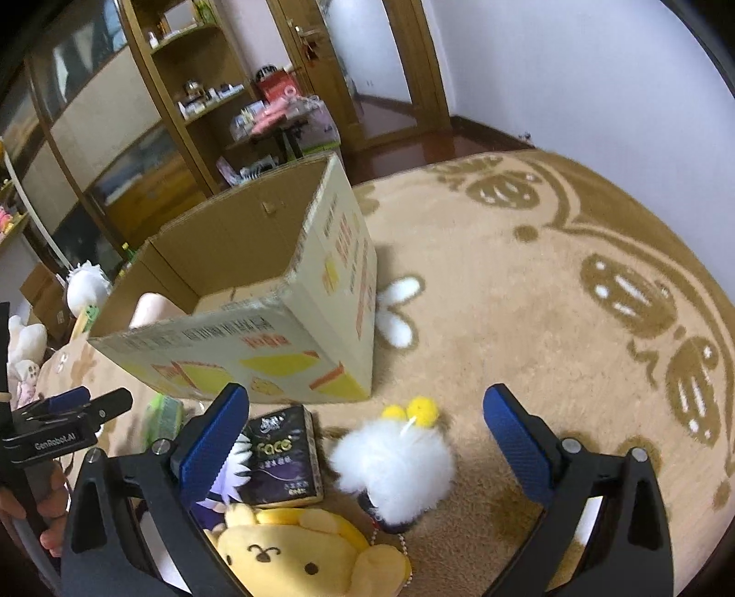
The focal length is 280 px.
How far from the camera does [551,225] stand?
0.734 feet

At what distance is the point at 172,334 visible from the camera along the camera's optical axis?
0.417 feet

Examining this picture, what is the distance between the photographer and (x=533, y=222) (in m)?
0.232

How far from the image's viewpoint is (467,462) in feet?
0.444

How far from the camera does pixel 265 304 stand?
104 mm

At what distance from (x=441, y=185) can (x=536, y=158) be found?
19.2 centimetres

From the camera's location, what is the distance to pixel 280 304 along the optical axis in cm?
10.5

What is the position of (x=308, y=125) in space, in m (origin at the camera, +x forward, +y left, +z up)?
(1.178, 0.285, 0.885)

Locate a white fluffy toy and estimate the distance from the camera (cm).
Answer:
(398, 463), 10.7 cm

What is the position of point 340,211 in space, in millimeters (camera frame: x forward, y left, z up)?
(171, 17, 59)

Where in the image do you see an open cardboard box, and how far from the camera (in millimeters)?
(238,354), 139 millimeters

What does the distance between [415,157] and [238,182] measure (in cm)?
101.9

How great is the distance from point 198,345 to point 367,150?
2.004 meters

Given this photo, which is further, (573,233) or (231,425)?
(573,233)

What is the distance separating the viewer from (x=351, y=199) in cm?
20.0

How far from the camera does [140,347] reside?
0.147 m

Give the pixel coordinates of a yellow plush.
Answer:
(294,550)

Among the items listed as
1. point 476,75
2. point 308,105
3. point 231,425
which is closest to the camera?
point 231,425

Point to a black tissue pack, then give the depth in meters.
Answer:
(280, 458), 0.146 meters

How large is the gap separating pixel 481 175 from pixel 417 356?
10.32 inches

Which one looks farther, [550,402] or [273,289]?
[273,289]
